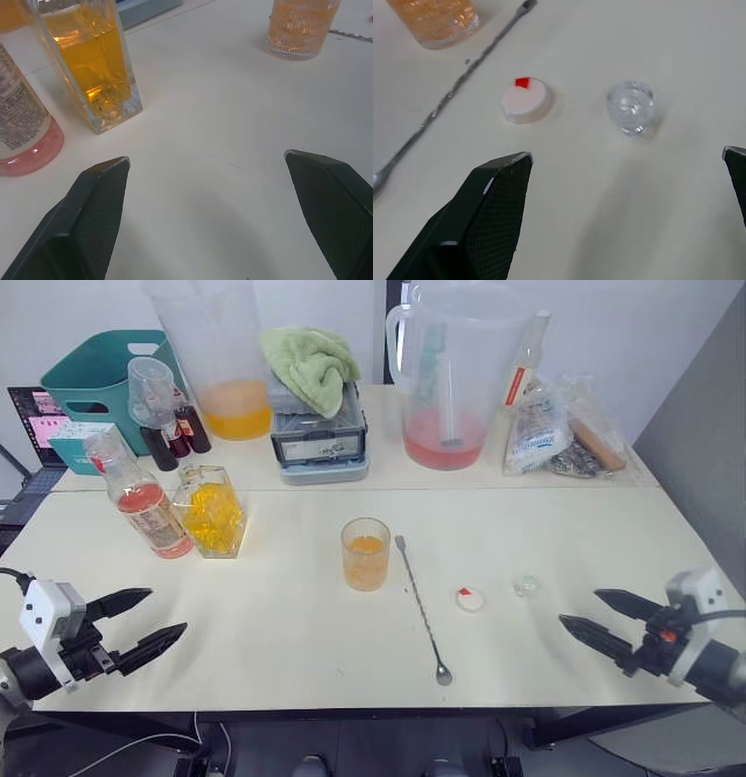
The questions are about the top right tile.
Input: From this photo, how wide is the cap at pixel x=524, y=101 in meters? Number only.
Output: 0.039
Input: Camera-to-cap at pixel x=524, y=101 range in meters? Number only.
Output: 0.215
